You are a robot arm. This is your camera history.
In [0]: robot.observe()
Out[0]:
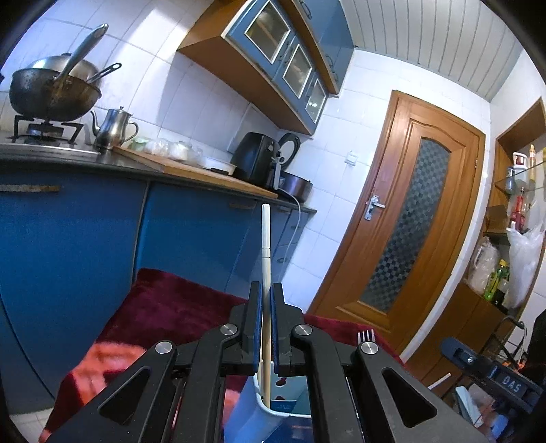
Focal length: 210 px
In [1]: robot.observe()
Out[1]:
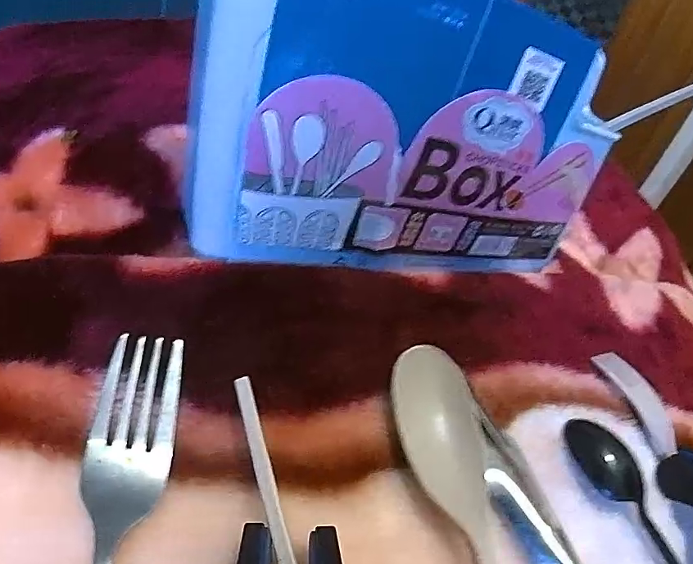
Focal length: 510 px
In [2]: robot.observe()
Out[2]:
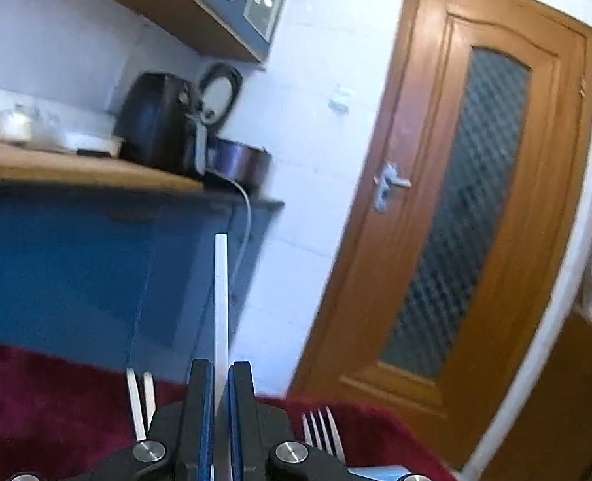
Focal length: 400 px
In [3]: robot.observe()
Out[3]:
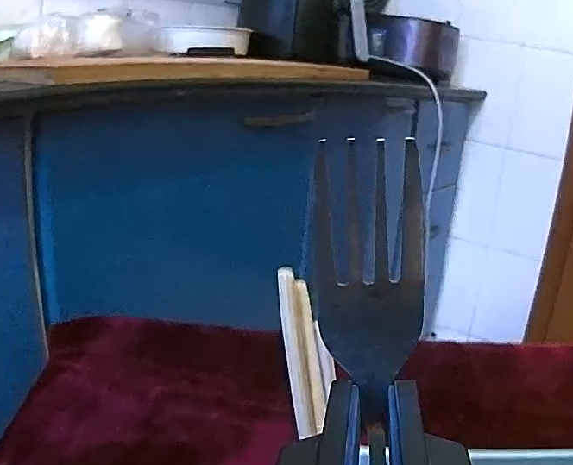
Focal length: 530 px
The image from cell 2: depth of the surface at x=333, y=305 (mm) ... 1528
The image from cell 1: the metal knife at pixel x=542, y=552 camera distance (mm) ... 132
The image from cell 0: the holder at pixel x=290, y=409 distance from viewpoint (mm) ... 162
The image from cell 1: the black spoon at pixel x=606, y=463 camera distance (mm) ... 160
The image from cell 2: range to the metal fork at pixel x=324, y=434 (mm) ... 237
